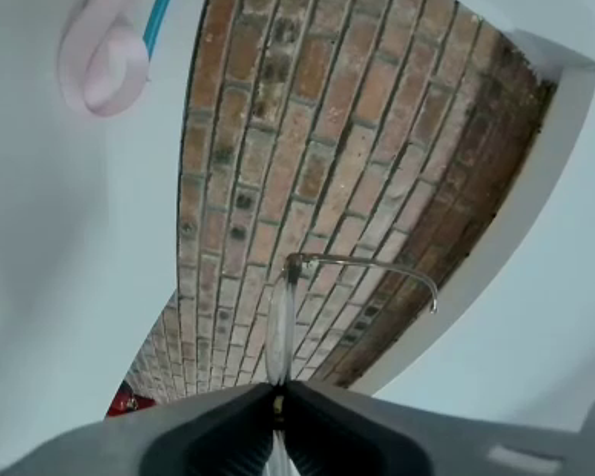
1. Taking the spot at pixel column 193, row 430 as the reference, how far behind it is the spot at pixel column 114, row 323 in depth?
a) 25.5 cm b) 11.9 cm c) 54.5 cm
a) 25.5 cm
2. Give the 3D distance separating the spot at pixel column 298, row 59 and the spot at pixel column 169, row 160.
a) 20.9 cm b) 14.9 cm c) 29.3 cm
c) 29.3 cm
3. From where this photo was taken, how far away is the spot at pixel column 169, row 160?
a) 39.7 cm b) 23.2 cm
a) 39.7 cm
